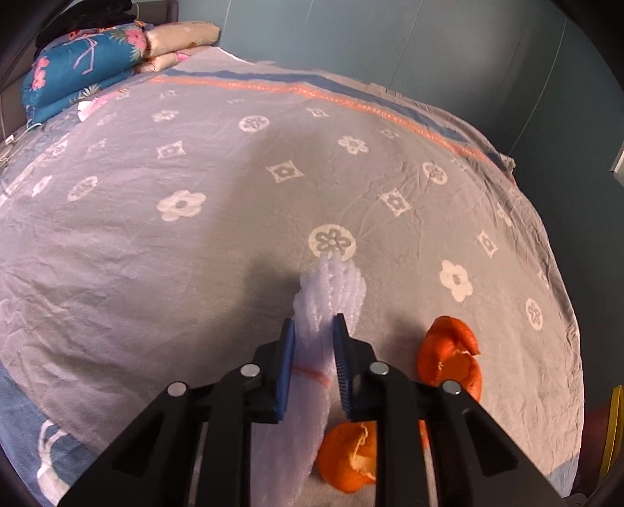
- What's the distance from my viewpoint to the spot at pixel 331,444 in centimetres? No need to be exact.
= 9
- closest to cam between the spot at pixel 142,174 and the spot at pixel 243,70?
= spot at pixel 142,174
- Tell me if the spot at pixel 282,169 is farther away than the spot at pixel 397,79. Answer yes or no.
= No
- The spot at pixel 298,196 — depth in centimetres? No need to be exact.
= 24
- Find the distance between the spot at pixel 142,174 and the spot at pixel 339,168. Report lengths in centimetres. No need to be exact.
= 24
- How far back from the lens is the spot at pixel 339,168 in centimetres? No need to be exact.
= 28
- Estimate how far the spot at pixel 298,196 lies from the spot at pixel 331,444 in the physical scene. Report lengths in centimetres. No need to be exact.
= 21
